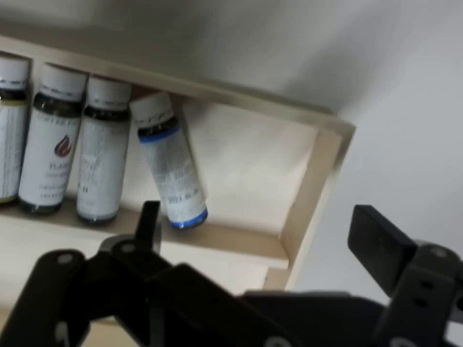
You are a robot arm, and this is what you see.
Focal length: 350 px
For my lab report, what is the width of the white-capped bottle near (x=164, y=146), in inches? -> 0.9
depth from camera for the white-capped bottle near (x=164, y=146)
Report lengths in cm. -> 18.7
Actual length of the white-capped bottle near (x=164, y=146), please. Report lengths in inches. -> 3.1
